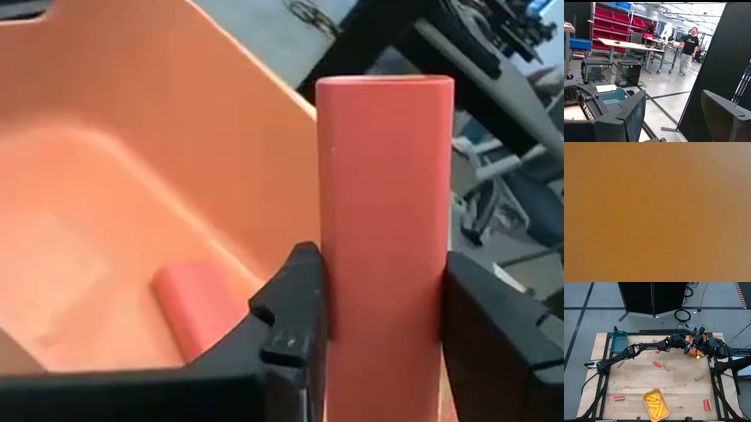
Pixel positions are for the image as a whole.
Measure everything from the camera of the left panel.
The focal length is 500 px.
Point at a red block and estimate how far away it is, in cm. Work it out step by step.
Pixel: (383, 217)
Endpoints: (324, 256), (444, 256)
Apparent size = 444 - 324 = 120 px
True size ≈ 2.2 cm
Distance from the camera = focal length × true size / apparent size = 500 × 2.2 / 120 = 9.2 cm
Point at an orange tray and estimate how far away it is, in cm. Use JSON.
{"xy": [29, 140], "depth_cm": 20.4}
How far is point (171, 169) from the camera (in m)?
0.237
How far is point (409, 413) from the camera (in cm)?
10.1
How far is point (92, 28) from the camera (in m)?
0.202
